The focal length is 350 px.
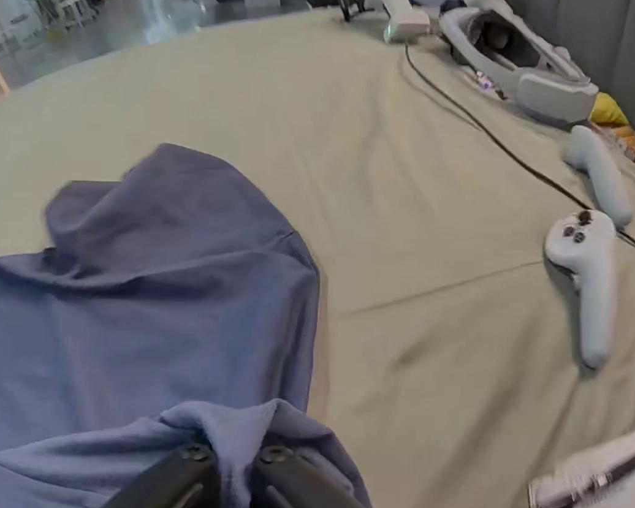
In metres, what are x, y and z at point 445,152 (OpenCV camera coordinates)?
(0.139, -0.106, 0.351)

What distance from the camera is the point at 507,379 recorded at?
206mm

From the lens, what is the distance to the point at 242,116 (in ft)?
1.30

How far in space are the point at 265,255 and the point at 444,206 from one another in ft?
0.54

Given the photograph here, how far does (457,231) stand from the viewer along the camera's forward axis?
283 millimetres

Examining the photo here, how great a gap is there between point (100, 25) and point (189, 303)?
4871 mm

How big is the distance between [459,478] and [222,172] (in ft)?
0.96

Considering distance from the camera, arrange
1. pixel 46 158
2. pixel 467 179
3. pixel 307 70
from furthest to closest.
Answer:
pixel 307 70, pixel 46 158, pixel 467 179

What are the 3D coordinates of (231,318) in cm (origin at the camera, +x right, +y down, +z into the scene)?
(-5.6, 4.3, 22.2)

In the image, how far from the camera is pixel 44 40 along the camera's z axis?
11.084ft

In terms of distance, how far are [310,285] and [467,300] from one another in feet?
0.38

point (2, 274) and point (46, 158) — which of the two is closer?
point (2, 274)

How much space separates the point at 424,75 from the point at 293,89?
206mm

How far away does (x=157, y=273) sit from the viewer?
0.23 m

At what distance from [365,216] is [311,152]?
0.10 metres

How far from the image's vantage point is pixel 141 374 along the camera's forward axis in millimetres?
192

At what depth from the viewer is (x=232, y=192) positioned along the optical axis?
0.935ft

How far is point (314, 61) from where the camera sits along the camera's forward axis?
50.8 cm

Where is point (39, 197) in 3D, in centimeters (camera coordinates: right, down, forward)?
(-32.1, -7.4, 31.5)

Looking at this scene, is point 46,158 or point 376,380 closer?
point 376,380

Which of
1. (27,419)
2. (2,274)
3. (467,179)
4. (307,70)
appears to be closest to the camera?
(27,419)

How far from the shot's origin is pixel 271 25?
0.67 meters

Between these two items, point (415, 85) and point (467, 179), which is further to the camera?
point (415, 85)
